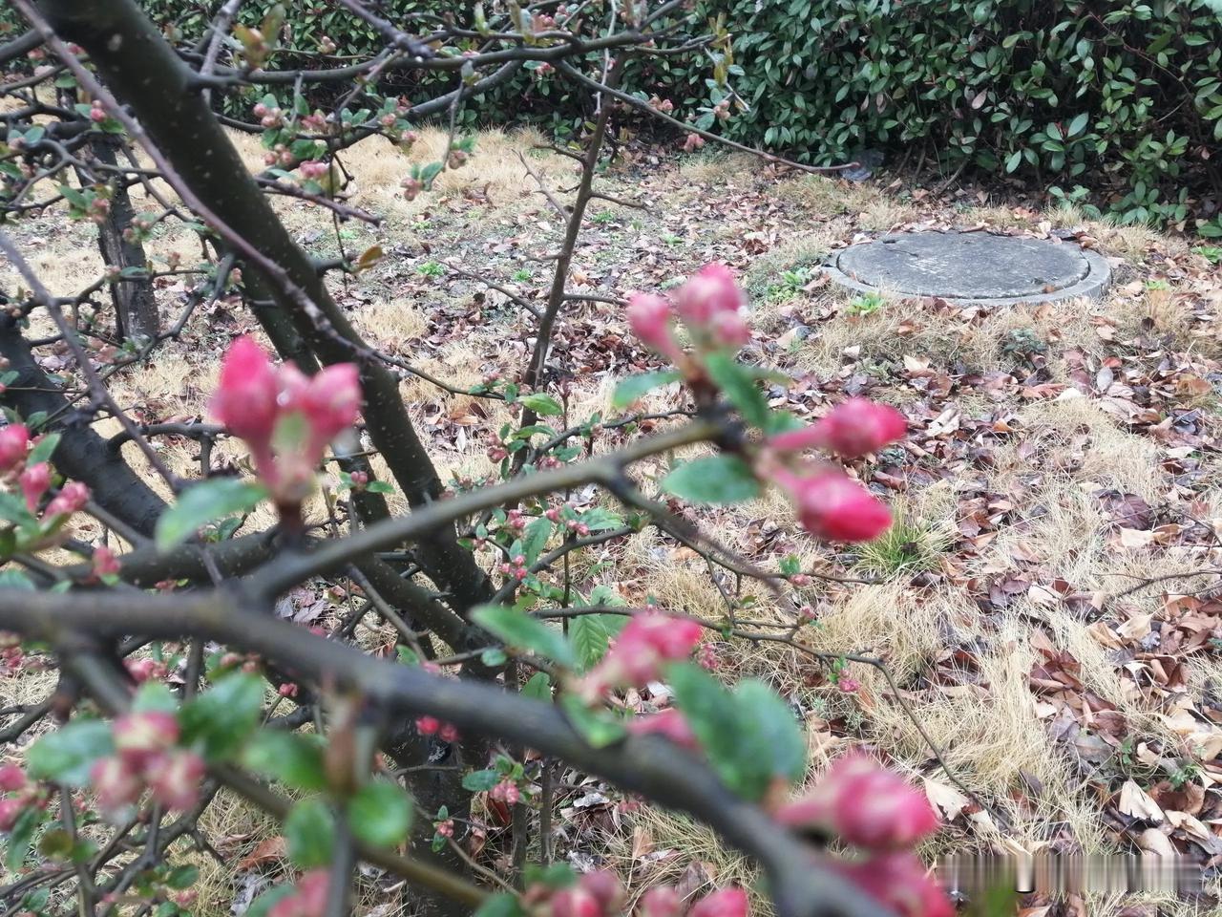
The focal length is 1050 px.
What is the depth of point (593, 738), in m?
0.583
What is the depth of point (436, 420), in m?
2.315
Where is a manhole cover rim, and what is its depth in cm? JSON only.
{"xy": [1069, 291], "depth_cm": 258.3}
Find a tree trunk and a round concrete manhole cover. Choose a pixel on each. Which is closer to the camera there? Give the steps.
Tree trunk: at (126, 257), depth ≈ 227.5 cm
Round concrete manhole cover: at (972, 267), depth ≈ 283.4 cm
Compare the depths: 227.5 < 283.4
Closer: tree trunk
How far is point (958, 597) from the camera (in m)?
1.700
